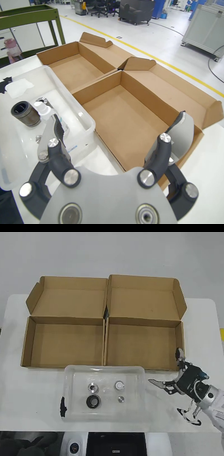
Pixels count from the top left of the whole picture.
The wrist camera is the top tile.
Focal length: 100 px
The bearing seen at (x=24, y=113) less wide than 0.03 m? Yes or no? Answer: no
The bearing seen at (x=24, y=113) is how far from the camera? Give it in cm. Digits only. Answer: 26.6
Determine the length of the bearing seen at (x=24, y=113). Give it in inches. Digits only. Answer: 3.3
